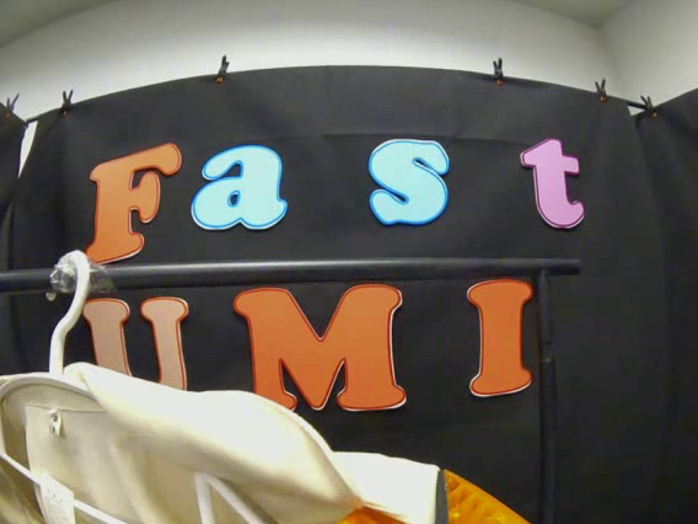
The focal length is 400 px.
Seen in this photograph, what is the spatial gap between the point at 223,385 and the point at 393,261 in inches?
27.95

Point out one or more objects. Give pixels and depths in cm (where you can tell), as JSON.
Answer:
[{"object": "hanger hook", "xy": [66, 317]}, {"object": "rail", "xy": [275, 274], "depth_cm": 29.4}]

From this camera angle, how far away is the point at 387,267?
320 mm

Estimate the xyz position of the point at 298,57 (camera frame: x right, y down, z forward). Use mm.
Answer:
(-197, -746, 1105)

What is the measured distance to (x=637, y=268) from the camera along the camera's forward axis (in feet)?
2.979

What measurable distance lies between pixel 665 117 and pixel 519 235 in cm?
79.1

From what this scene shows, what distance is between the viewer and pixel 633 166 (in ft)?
3.256

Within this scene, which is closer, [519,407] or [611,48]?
[519,407]

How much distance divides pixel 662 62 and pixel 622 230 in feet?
3.272

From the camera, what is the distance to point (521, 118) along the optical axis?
1038mm

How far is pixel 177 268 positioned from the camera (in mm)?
275

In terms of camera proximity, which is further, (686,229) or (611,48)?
(611,48)

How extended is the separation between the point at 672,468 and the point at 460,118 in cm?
138.3

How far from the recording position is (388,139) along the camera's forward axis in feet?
3.276

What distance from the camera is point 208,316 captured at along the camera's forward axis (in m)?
0.880

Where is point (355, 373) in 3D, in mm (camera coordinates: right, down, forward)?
(10, 278, 839)

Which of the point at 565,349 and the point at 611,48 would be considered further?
the point at 611,48

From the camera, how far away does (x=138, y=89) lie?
3.345 feet
